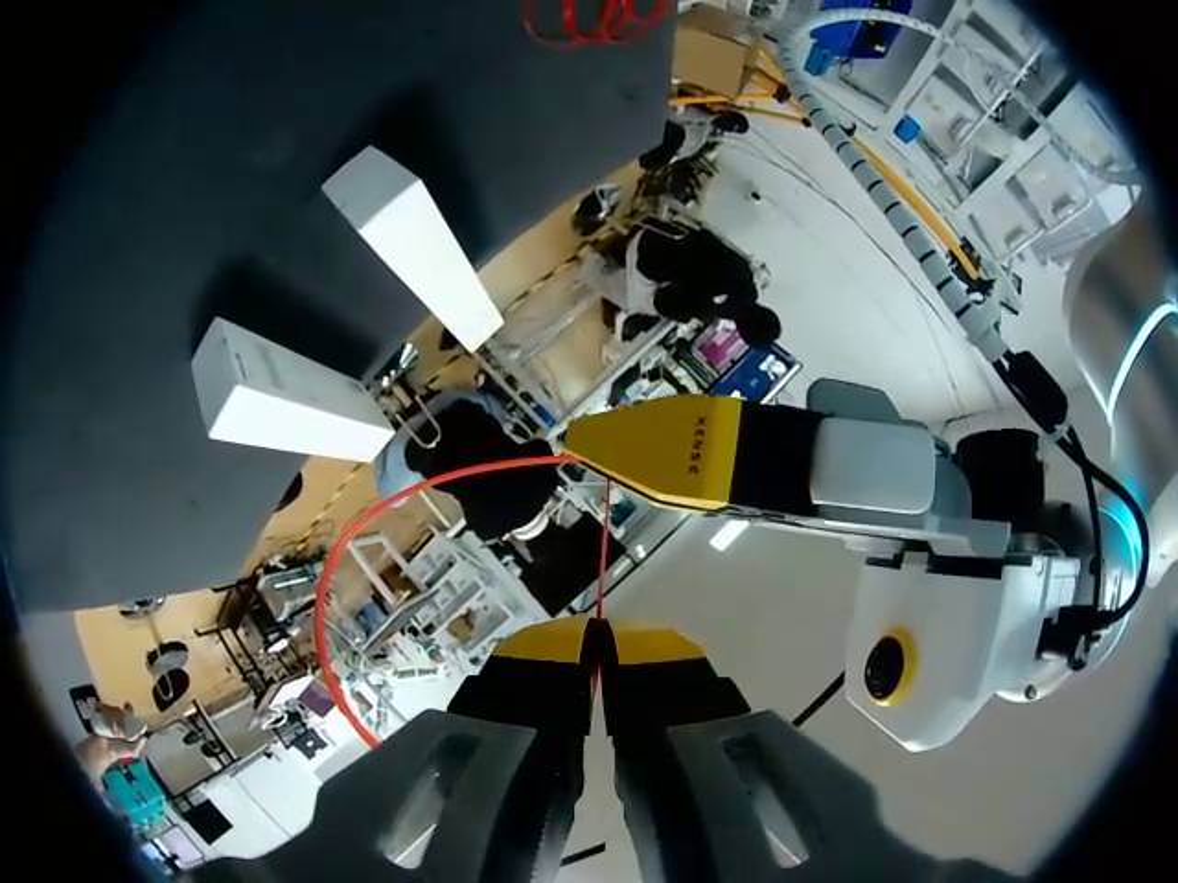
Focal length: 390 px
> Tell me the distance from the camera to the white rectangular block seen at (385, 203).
21.1 centimeters
